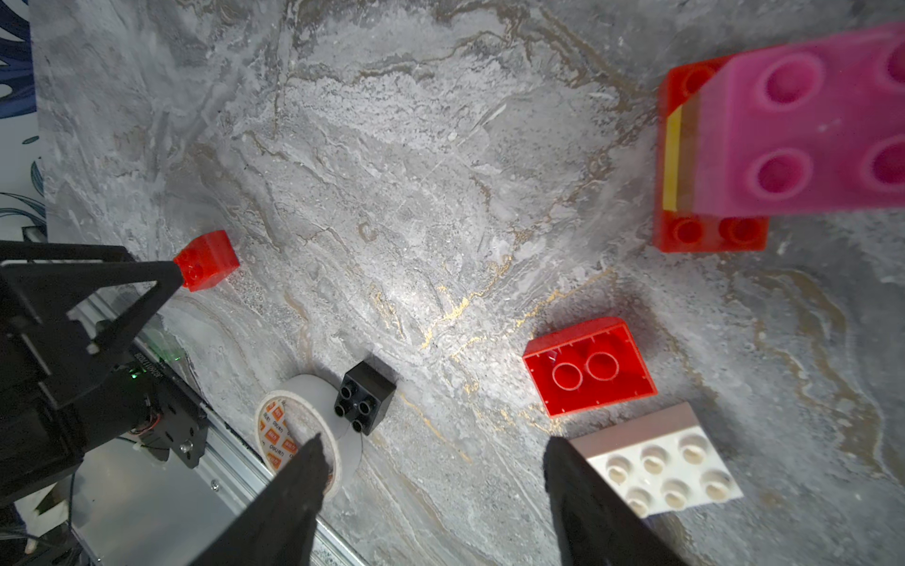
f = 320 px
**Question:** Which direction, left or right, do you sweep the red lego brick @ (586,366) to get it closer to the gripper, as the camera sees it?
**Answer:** left

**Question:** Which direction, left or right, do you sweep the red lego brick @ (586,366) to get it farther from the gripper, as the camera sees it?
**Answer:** right

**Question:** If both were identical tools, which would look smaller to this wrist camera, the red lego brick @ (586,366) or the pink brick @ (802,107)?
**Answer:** the red lego brick

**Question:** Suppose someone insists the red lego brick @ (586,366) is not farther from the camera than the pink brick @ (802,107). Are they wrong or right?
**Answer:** wrong

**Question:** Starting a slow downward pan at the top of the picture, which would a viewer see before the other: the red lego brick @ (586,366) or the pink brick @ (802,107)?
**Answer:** the pink brick

